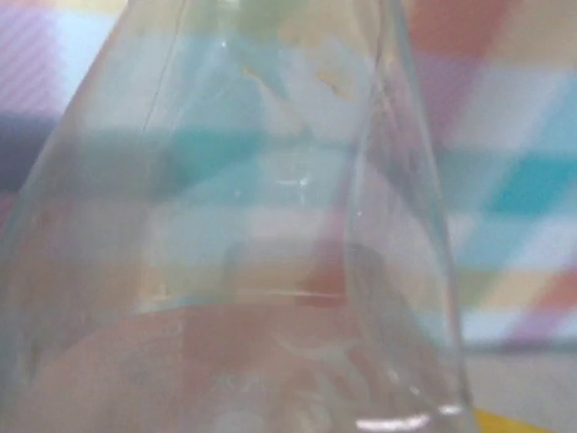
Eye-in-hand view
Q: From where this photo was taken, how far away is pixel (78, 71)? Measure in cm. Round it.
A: 37 centimetres.
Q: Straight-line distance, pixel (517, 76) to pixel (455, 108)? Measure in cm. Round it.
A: 6 centimetres.
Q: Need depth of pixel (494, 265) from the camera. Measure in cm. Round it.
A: 64 centimetres.
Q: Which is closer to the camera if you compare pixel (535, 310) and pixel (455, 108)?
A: Pixel (455, 108).
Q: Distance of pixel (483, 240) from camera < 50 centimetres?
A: Nope.
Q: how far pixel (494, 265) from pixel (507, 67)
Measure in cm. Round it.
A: 29 centimetres.
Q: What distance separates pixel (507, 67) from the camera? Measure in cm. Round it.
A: 44 centimetres.
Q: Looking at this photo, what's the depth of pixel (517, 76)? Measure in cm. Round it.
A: 45 centimetres.
